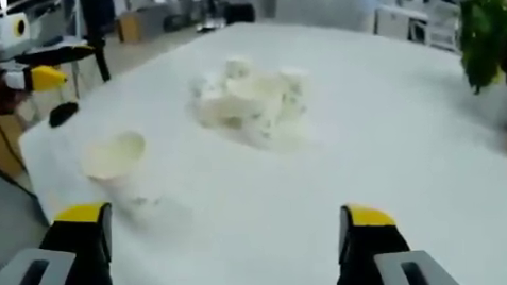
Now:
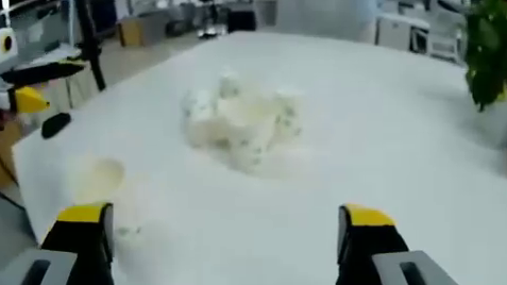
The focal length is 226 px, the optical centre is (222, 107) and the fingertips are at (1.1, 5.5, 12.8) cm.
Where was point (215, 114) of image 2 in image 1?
[224, 93]
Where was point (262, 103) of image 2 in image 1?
[269, 82]
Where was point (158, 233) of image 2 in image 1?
[172, 206]
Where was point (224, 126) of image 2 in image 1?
[234, 102]
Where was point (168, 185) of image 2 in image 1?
[181, 160]
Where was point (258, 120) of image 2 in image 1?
[266, 96]
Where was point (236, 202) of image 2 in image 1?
[248, 173]
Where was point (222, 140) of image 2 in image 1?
[231, 119]
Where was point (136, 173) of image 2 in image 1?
[152, 149]
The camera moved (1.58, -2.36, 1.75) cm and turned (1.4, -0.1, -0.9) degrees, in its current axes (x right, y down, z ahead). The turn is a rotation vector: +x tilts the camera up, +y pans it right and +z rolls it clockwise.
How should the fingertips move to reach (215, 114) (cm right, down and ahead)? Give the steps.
In image 1: (224, 93)
Lens distortion: small
Corrected for the turn = (224, 93) rotated by (-1.4, 0.1, 0.9) degrees = (225, 99)
Parallax in y = 99 - 114 = -15 px
Pixels from centre = 99 - 107 = -8 px
Depth = (focal length * move down - pixels from centre * move ahead) / parallax = (226 * (-2.36) - (-8) * 1.75) / (-15) = (-533.36 - (-14)) / (-15) = -519.36 / (-15) = 34.6 cm
Right of the camera = (x - centre x) * depth / focal length = (215 - 222) * 34.6 / 226 = -1.1 cm
Down from the camera = (y - centre y) * depth / focal length = (114 - 107) * 34.6 / 226 = 1.1 cm
Offset = (right, down, depth) - fingertips = (-1.1, 1.1, 34.6) - (1.1, 5.5, 12.8) = (-2.2, -4.4, 21.8) cm
Between the fingers? no
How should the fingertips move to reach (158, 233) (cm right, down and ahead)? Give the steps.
In image 1: (172, 206)
Lens distortion: too large to triangulate
Depth by eye ~ 22.6 cm
Right of the camera ~ -7.4 cm
Down from the camera ~ 14.6 cm
Offset = (right, down, depth) - fingertips = (-7.4, 14.6, 22.6) - (1.1, 5.5, 12.8) = (-8.5, 9.1, 9.8) cm
Between the fingers? no
